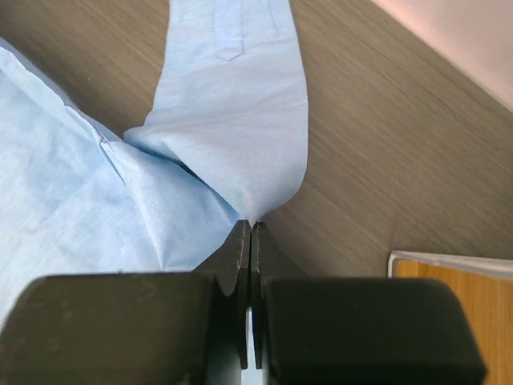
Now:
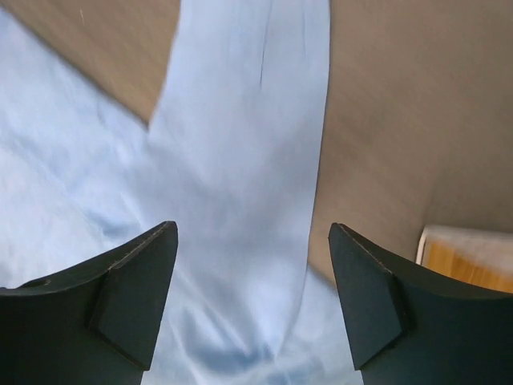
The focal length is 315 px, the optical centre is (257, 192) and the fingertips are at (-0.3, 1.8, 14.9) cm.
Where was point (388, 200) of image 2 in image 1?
[359, 227]
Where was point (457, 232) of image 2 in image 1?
[418, 254]
